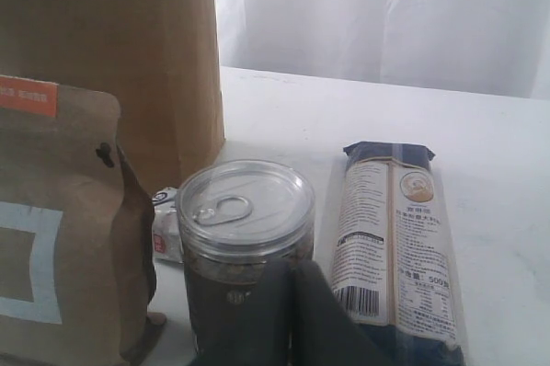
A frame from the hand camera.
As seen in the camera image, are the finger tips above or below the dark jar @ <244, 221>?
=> below
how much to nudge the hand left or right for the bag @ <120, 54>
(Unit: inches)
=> left: 4.8 inches
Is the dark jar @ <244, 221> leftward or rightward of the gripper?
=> left
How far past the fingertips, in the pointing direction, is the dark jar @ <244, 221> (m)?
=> 0.123 meters
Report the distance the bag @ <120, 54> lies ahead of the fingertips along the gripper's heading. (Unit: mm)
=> 238 millimeters
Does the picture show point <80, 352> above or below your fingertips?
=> below
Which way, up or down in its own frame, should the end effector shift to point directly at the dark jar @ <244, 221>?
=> down
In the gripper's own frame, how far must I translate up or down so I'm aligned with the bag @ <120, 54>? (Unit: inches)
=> up: 1.5 inches
